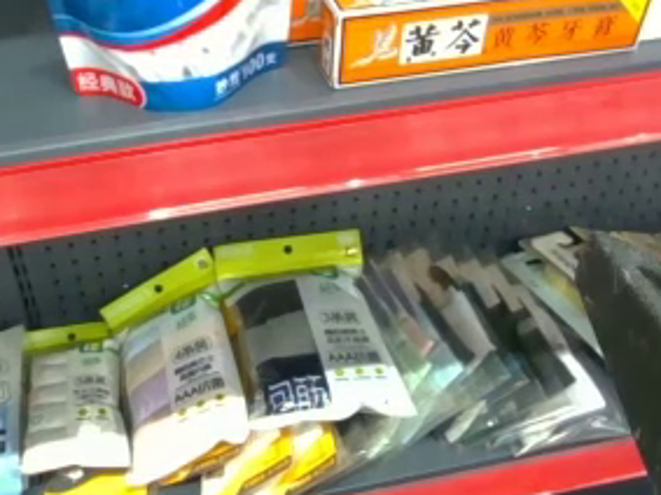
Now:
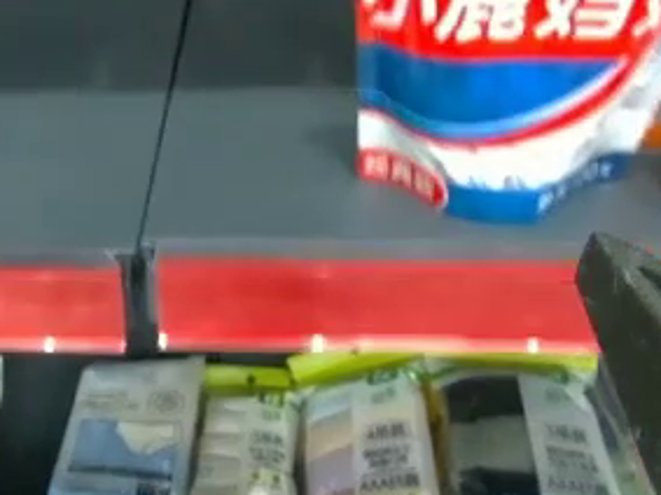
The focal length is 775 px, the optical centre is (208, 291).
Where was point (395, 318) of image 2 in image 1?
[118, 198]
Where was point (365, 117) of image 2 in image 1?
[66, 41]
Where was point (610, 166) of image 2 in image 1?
[274, 56]
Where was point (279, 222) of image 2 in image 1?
[9, 137]
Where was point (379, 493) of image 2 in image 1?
[191, 400]
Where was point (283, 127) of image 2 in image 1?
[14, 68]
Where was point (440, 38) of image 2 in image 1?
out of view
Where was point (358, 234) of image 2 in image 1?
[75, 135]
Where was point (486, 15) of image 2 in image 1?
out of view
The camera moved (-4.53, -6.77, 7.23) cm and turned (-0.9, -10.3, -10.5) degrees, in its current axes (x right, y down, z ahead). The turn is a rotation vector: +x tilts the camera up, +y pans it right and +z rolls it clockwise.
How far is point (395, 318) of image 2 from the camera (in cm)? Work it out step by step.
Match in image 1: (118, 198)
Lens distortion: small
Without the rotation = (118, 198) rotated by (0.9, 10.3, 10.5) degrees = (277, 184)
Parallax in y = 184 - 318 = -134 px
Pixels from centre = 184 - 291 = -107 px
Depth = (focal length * move down - pixels from centre * move ahead) / parallax = (775 * (-6.77) - (-107) * 7.23) / (-134) = (-5246.75 - (-773.61)) / (-134) = -4473.14 / (-134) = 33.4 cm
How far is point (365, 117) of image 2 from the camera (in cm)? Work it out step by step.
Match in image 1: (66, 41)
Lens distortion: small
Without the rotation = (66, 41) rotated by (0.9, 10.3, 10.5) degrees = (254, 21)
Parallax in x = 254 - 365 = -111 px
Pixels from centre = 254 - 208 = 46 px
Depth = (focal length * move right - pixels from centre * move ahead) / parallax = (775 * (-4.53) - 46 * 7.23) / (-111) = (-3510.75 - 332.58) / (-111) = -3843.33 / (-111) = 34.6 cm
